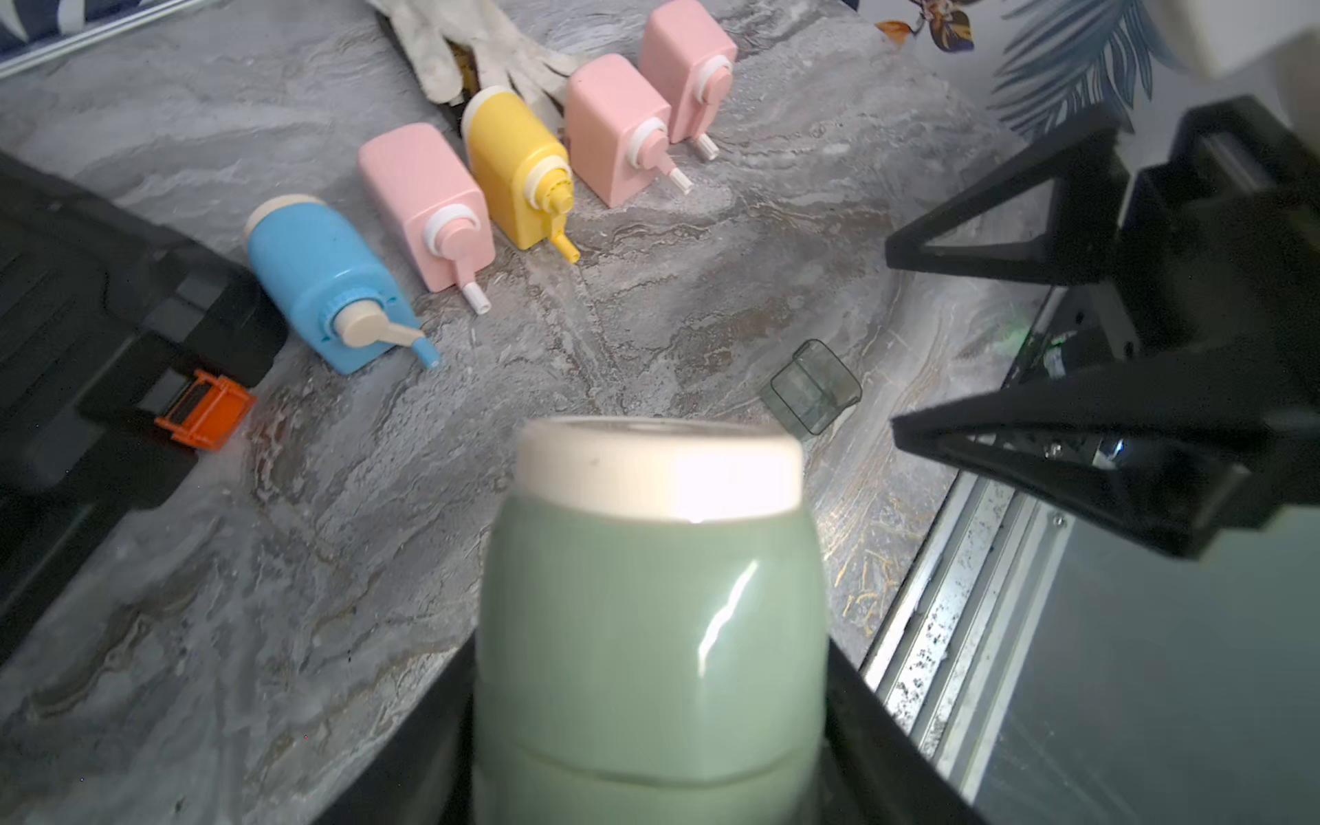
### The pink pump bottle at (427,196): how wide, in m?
0.056 metres

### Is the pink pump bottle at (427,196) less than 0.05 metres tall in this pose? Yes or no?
no

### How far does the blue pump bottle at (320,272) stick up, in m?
0.082 metres

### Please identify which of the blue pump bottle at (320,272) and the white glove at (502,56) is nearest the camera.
the blue pump bottle

